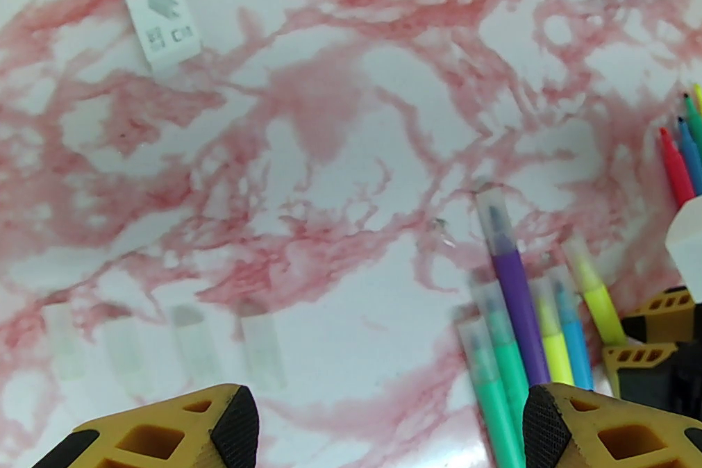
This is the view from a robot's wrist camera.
Would a person facing the camera need to reach to their right to get the small white box @ column 168, row 33? yes
If you ran np.flipud on the photo, which side would the small white box @ column 168, row 33 appear on, right or left? left
